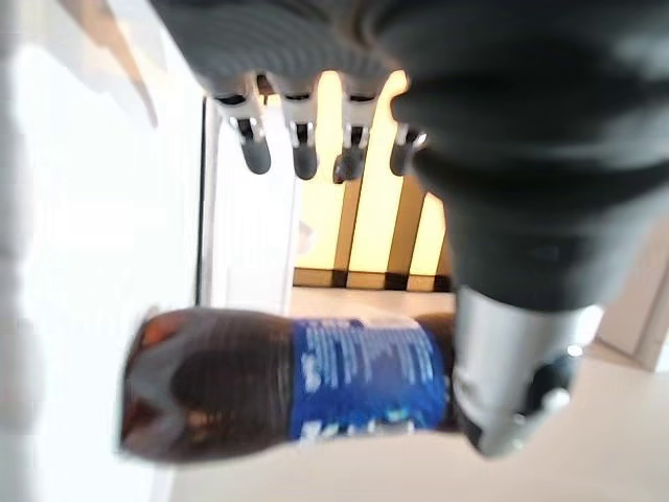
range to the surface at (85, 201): 9.5 cm
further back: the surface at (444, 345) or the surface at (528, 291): the surface at (444, 345)
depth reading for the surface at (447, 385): 16.2 cm
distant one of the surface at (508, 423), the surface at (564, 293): the surface at (508, 423)
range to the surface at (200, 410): 13.5 cm
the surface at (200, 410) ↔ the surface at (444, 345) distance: 11.9 cm
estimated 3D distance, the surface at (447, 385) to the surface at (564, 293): 10.3 cm
